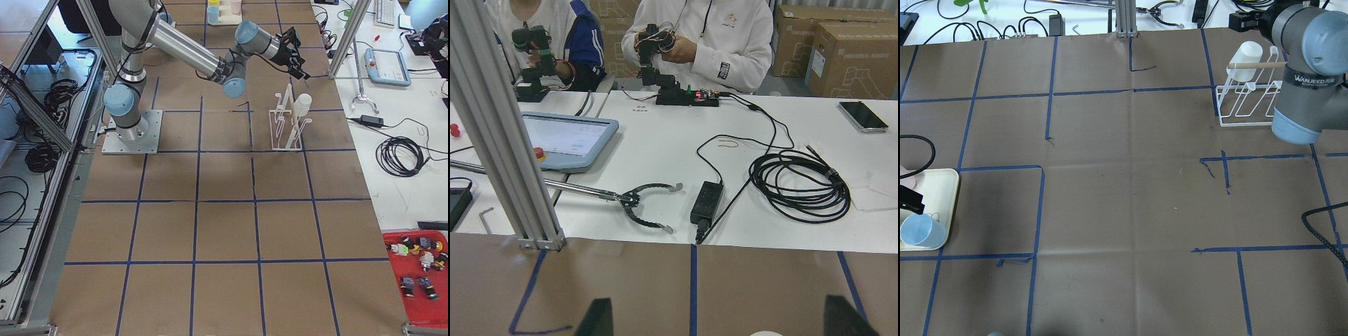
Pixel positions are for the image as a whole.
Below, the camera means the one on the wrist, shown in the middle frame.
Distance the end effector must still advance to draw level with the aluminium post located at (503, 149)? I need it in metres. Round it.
0.27 meters
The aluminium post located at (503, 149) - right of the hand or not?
no
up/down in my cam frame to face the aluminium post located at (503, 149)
up
